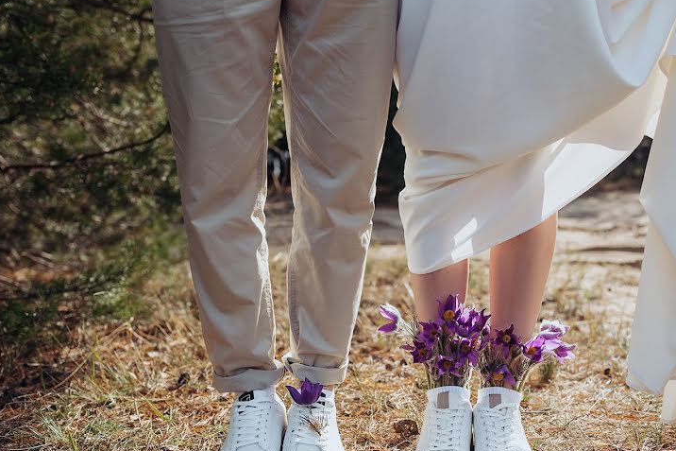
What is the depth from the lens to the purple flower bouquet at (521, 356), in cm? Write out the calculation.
Edges: (477, 368), (575, 345)
Actual size across the line of sight ~ 19.2 cm
Apparent size = sqrt((575 - 477)**2 + (368 - 345)**2) = 101 px
Focal length ~ 720 px
Distance = focal length * actual size / apparent size = 720 * 19.2 / 101 = 136.9 cm
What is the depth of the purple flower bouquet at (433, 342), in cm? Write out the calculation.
Edges: (378, 331), (488, 331)
Actual size across the line of sight ~ 21.1 cm
Apparent size = 488 - 378 = 110 px
Distance = focal length * actual size / apparent size = 720 * 21.1 / 110 = 138.1 cm
